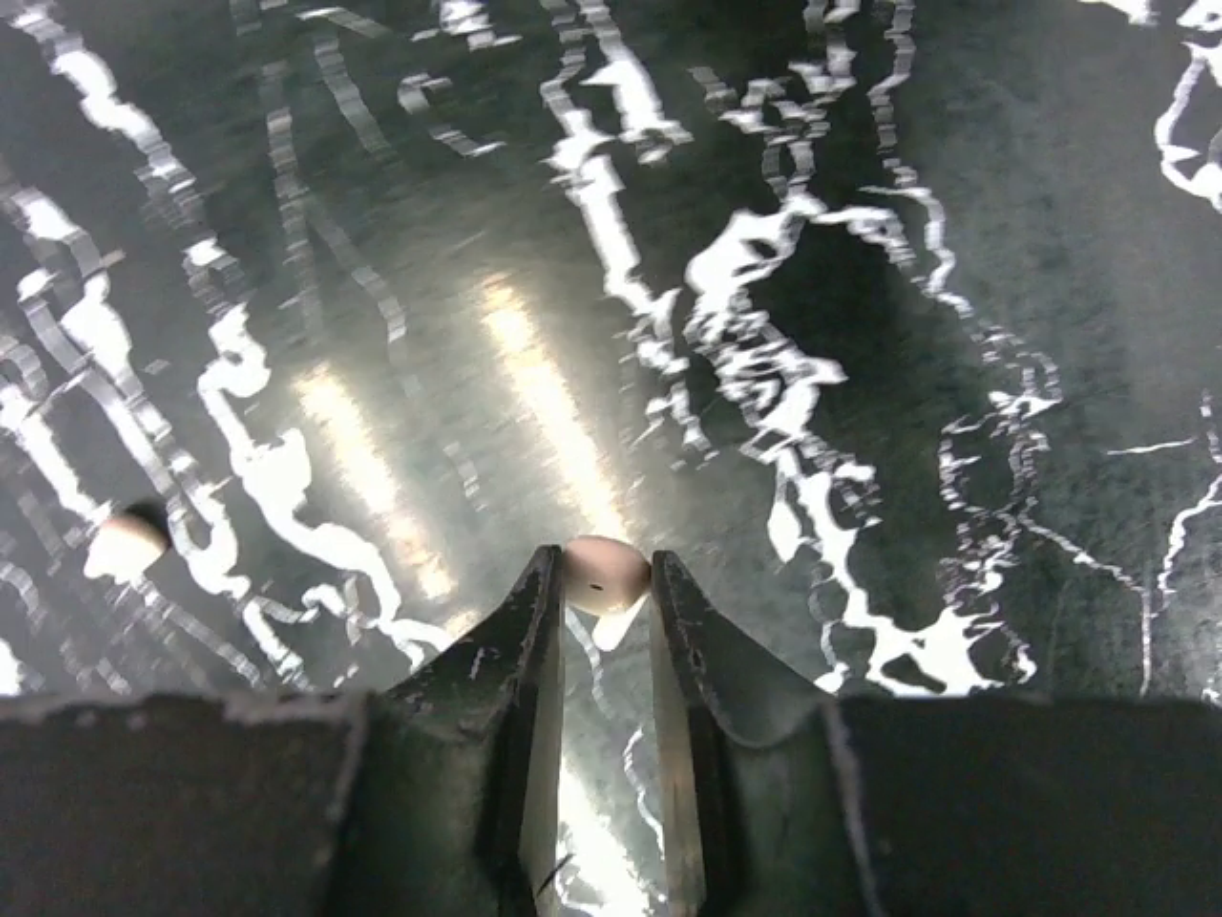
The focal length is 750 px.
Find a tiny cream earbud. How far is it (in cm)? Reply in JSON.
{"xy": [128, 543], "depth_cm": 22.9}
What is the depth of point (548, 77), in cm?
15.3
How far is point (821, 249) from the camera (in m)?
0.157
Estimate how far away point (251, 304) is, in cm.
19.0
